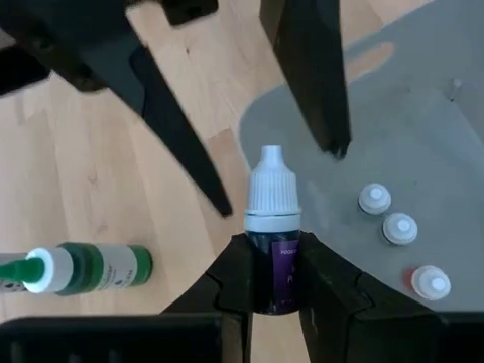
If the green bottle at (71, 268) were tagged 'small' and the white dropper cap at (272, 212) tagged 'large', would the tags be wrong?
yes
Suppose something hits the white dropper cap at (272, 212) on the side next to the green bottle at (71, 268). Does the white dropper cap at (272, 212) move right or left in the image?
right
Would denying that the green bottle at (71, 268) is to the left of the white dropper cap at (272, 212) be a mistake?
yes
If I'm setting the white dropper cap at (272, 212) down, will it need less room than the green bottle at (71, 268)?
yes
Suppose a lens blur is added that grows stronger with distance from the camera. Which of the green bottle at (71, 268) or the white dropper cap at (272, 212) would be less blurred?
the white dropper cap
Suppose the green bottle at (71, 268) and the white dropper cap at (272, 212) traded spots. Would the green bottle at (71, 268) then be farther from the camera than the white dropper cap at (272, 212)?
no
